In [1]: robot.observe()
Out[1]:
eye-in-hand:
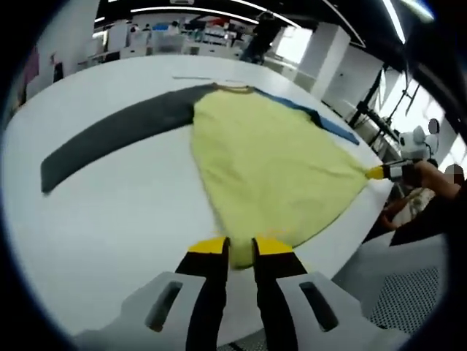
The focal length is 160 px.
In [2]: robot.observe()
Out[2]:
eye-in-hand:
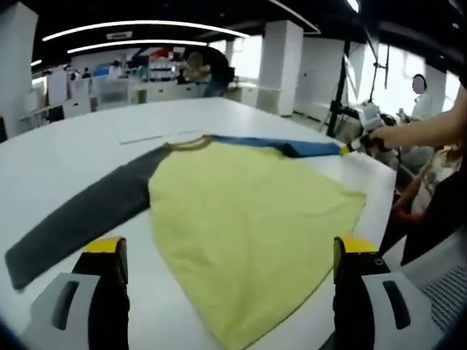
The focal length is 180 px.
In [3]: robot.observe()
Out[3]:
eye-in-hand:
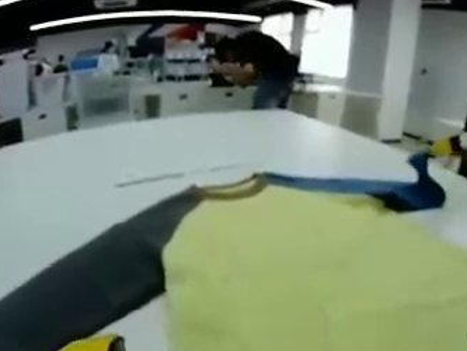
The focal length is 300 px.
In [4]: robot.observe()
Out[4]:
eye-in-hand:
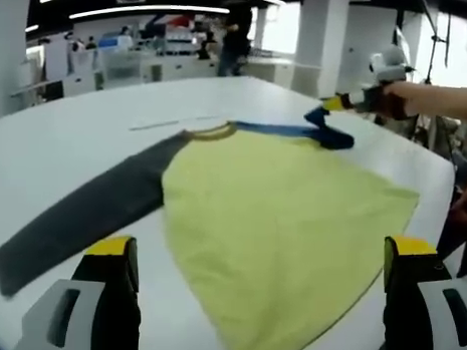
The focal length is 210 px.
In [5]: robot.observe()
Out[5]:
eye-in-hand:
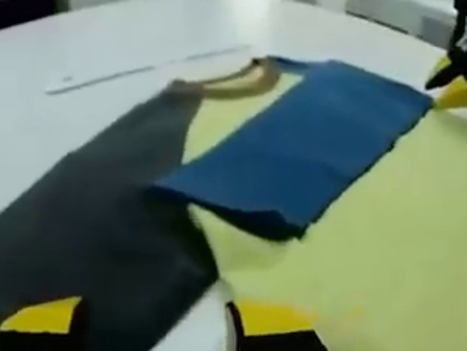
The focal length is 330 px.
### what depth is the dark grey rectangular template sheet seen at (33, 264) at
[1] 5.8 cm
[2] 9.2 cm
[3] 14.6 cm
[3]

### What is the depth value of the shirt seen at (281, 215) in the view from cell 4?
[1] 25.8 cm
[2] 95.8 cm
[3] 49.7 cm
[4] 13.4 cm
[1]

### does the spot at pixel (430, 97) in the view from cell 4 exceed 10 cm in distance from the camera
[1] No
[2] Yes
[2]

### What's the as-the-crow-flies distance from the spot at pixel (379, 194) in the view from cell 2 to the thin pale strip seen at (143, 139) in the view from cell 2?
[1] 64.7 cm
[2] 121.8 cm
[1]

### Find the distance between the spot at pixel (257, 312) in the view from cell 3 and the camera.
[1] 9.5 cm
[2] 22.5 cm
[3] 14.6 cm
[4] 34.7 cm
[2]

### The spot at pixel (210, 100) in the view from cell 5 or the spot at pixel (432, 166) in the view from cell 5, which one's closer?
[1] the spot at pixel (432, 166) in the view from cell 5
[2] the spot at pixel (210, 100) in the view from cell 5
[1]

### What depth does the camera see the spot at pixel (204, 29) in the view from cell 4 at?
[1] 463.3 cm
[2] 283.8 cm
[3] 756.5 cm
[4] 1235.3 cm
[1]

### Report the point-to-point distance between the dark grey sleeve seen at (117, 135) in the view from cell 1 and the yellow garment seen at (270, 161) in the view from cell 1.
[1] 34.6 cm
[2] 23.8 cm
[2]

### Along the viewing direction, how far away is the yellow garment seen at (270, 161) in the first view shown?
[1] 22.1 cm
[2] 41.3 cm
[1]

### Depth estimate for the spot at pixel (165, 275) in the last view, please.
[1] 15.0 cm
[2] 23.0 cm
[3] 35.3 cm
[1]

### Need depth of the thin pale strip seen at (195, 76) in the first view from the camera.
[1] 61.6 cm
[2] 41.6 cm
[2]

